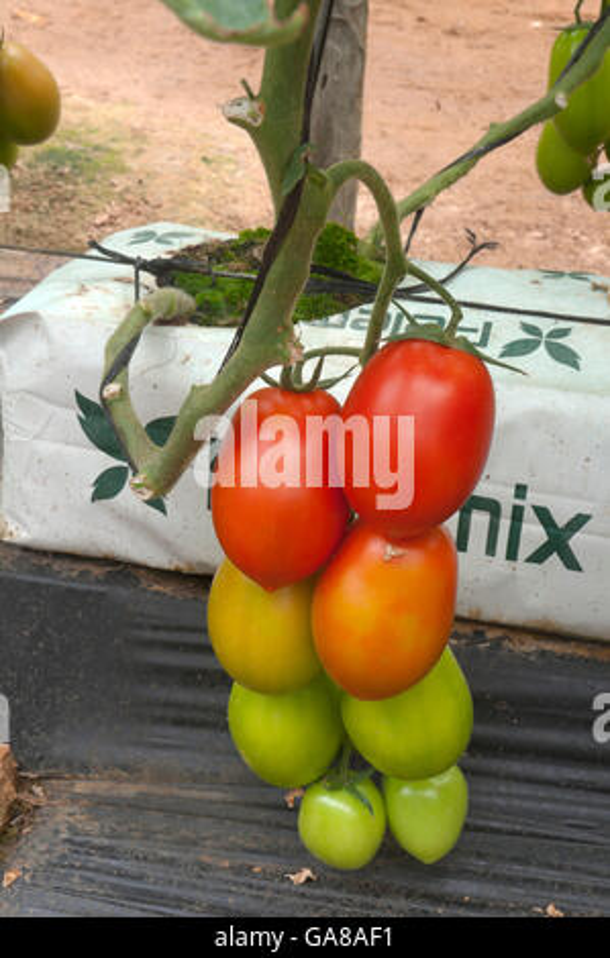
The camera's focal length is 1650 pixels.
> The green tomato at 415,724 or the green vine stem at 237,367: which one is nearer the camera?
Going with the green vine stem.
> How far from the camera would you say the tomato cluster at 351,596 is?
Roughly 23.5 inches from the viewpoint.
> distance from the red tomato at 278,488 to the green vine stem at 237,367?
roughly 2.1 inches
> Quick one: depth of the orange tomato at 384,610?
About 23.5 inches from the camera.
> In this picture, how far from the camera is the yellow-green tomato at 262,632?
About 25.1 inches.
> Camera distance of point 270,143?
Depth: 19.6 inches.
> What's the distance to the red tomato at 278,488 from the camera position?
Roughly 23.1 inches from the viewpoint.
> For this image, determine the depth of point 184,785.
Somewhere near 34.5 inches.
